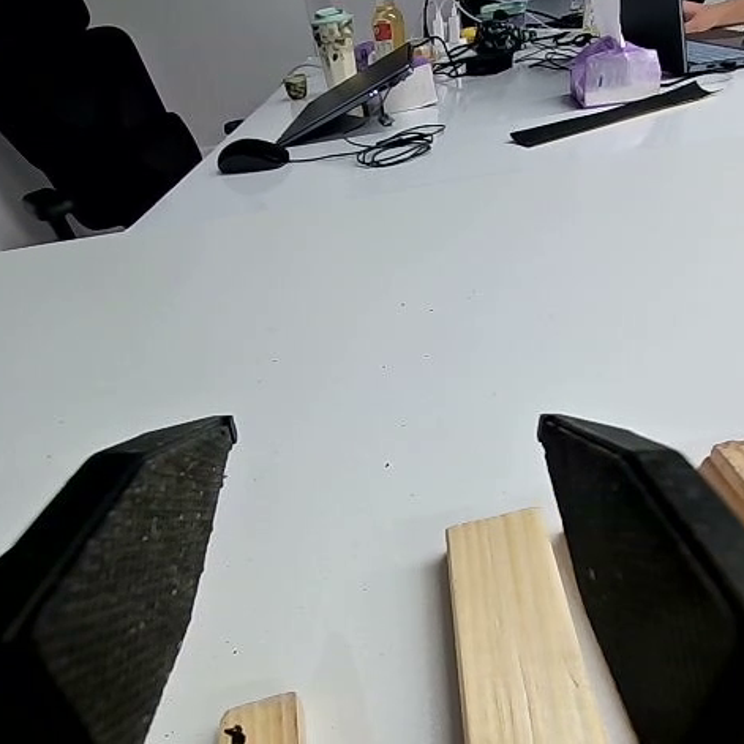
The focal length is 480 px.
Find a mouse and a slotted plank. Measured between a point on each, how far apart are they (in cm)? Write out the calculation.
Mouse: at (247, 155), depth ~ 74.4 cm
Slotted plank: at (523, 681), depth ~ 13.0 cm
Offset in the image plane ~ 50.8 cm
Depth offset = 74.4 - 13.0 = 61.4 cm
Distance = sqrt(offset in the image plane**2 + depth offset**2) = sqrt(50.8**2 + 61.4**2) = 79.7 cm
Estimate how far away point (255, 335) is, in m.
0.351
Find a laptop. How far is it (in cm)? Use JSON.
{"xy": [323, 119], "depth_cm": 79.2}
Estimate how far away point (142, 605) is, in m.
0.066
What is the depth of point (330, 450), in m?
0.246
